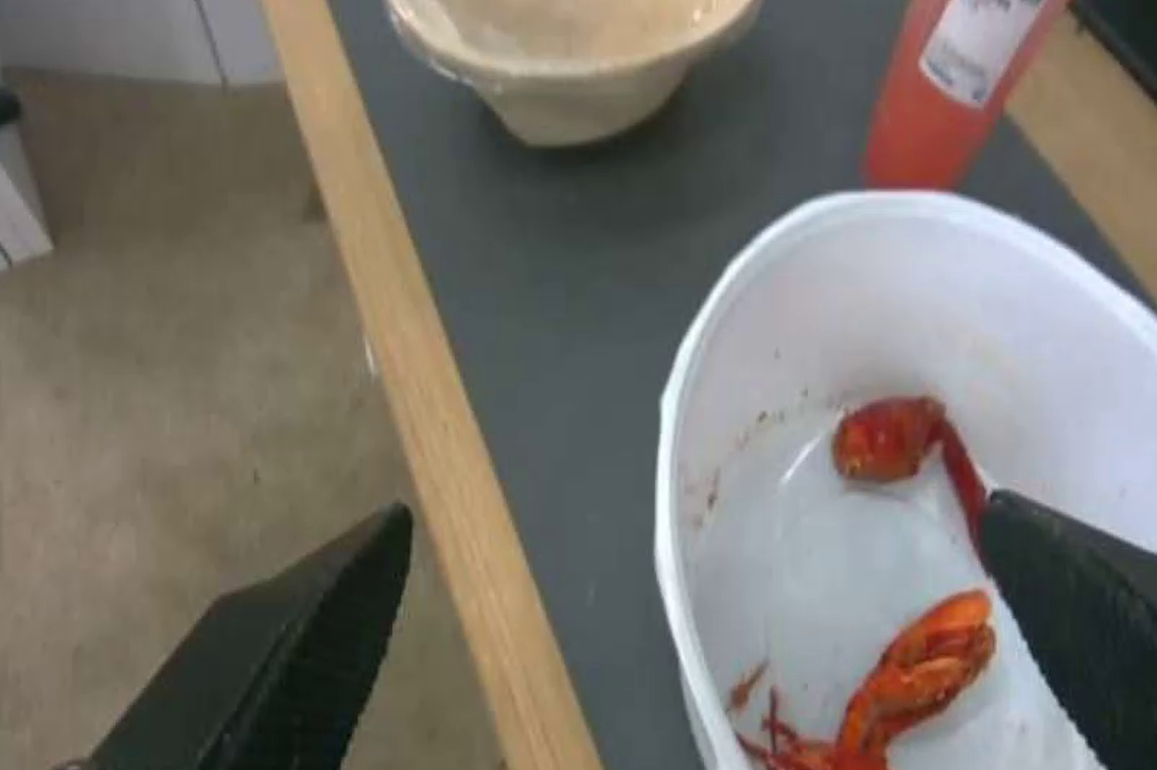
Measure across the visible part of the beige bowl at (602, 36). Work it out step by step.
True size ≈ 16.8 cm
Endpoints: (401, 36), (735, 36)
Size in the image = 735 − 401 = 334 px
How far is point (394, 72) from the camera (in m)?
0.413
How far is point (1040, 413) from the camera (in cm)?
31.8
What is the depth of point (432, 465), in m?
0.325
